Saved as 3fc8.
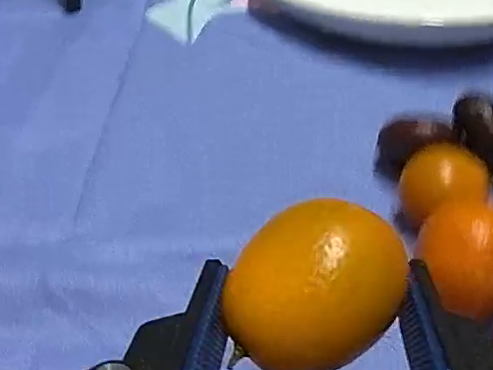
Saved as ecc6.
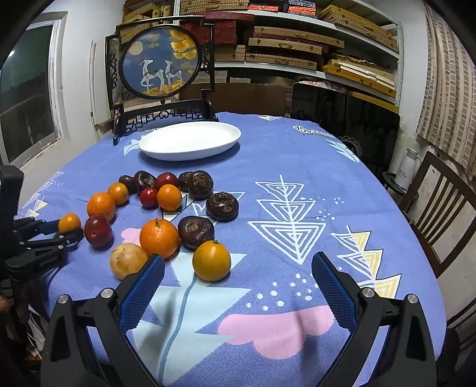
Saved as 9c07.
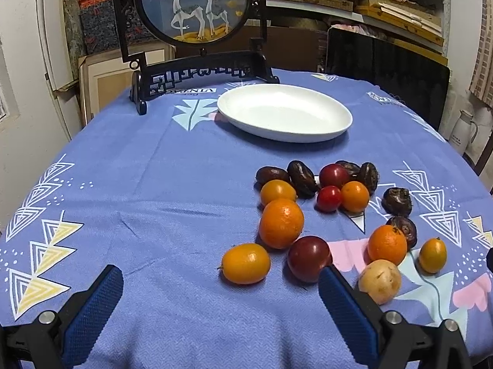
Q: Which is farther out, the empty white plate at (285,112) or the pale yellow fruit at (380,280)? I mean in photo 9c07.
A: the empty white plate
